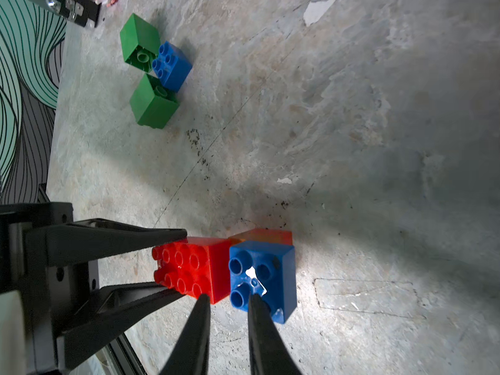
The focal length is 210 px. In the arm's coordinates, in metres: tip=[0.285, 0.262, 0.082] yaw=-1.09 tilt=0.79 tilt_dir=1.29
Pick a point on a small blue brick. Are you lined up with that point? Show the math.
Small blue brick: at (265, 261)
Going straight down, the gripper lands at: (243, 293)
Error right in the image ≈ 0.011 m
Error up in the image ≈ 0.018 m
Image right, in the arm's axes = (cos(yaw), sin(yaw)) = (cos(-1.09), sin(-1.09)) = (0.462, -0.887)
Image up, in the arm's axes = (-sin(yaw), cos(yaw)) = (0.887, 0.462)
Move = error right × image right + error up × image up = 0.011 × (0.462, -0.887) + 0.018 × (0.887, 0.462) = (0.021, -0.001) m
New position = tip + move = (0.285, 0.262) + (0.021, -0.001) = (0.306, 0.261) m
Distance to move = √(0.021² + (-0.001)²) = 0.021 m
Lined up (within 0.02 m)? 0.021 ≥ 0.02, so no
